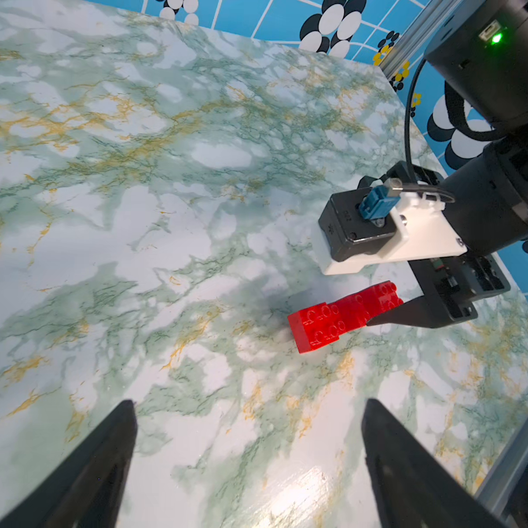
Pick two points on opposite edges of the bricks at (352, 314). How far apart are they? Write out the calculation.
True size ≈ 11.2 cm
Edges: (293, 335), (400, 299)
Apparent size = √((400 − 293)² + (335 − 299)²) = 113 px
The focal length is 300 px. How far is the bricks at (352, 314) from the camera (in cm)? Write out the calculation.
Distance from the camera = focal length × true size ÷ apparent size = 300 × 11.2 ÷ 113 = 29.7 cm
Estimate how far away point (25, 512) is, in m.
0.056
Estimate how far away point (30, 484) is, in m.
0.192
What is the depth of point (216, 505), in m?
0.230
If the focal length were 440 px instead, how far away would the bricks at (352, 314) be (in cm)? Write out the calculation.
Distance from the camera = focal length × true size ÷ apparent size = 440 × 11.2 ÷ 113 = 43.6 cm
